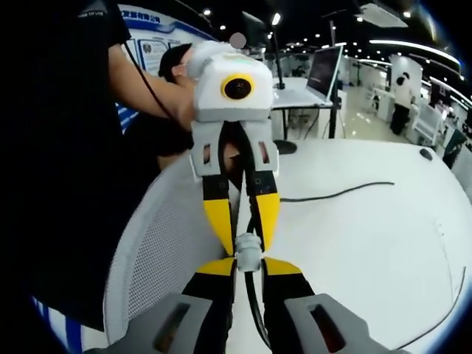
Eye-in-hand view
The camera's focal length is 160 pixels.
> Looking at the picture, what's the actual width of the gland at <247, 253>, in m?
0.021 m, roughly.
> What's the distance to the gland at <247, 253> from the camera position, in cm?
I'd say 11.1 cm.
